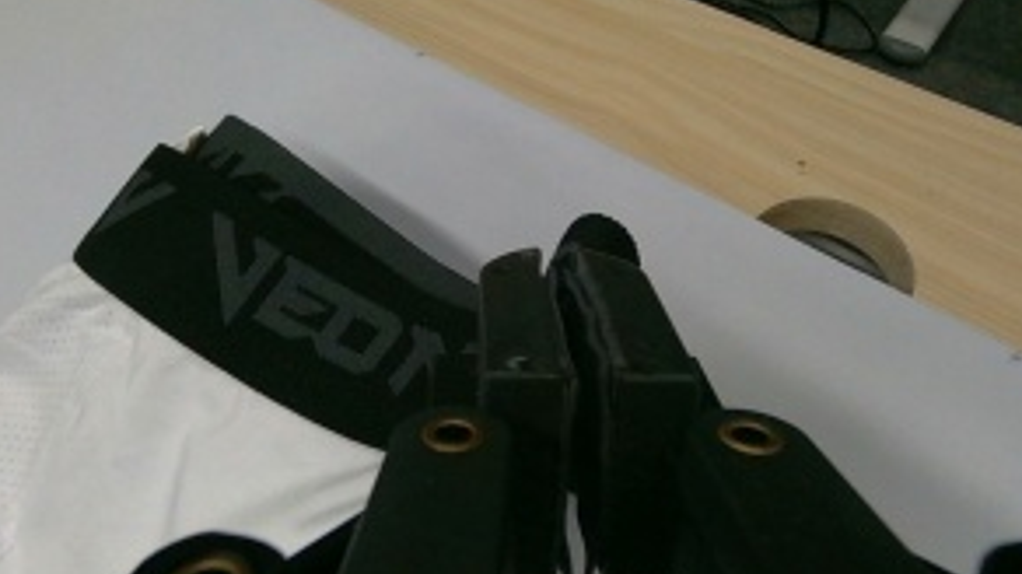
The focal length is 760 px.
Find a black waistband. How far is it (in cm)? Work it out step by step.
Location: (236, 246)
Edge pixels: (223, 366), (347, 196)
Apparent size = sqrt((347 - 223)^2 + (366 - 196)^2) = 210 px
Physical size: about 4.8 cm
Distance from the camera = focal length * physical size / apparent size = 760 * 4.8 / 210 = 17.4 cm
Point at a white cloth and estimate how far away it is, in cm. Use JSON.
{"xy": [89, 449], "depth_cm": 19.5}
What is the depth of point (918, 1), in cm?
115.4
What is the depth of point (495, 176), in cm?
23.6
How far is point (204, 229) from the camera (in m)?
0.175
